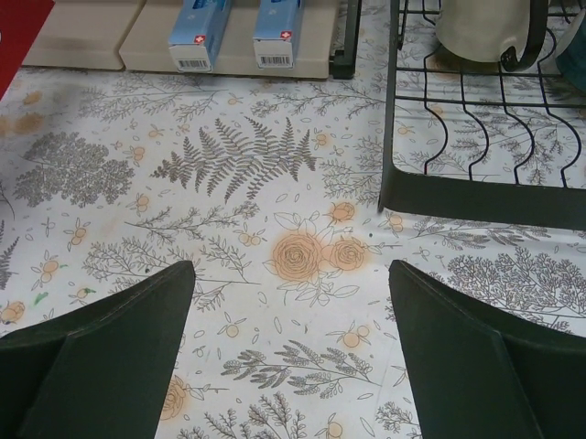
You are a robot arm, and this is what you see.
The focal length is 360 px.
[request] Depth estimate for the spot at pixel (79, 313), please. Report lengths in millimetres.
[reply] Approximately 91 mm.
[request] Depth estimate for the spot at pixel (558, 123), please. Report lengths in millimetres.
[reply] Approximately 335 mm.
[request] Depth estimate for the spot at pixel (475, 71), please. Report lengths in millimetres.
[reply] Approximately 368 mm.
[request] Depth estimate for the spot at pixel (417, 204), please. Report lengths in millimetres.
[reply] Approximately 262 mm.
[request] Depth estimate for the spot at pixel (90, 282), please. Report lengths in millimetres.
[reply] Approximately 299 mm.
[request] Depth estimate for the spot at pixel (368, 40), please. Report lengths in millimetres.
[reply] Approximately 405 mm.
